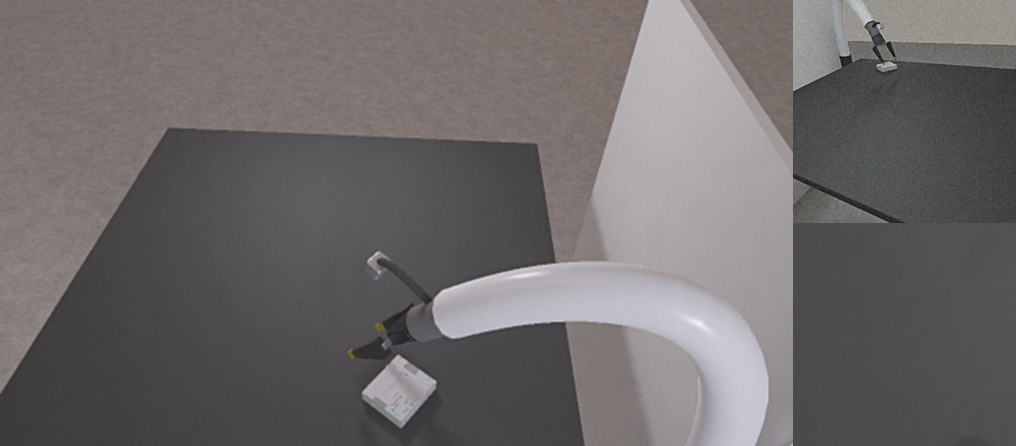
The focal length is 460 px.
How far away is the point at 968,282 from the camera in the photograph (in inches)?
10.34

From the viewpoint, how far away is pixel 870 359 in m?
0.253

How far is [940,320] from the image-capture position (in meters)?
0.257

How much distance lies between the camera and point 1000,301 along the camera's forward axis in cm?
25.6

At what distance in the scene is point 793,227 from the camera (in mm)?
288

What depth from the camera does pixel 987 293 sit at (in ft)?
0.850

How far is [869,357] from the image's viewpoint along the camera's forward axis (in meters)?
0.254
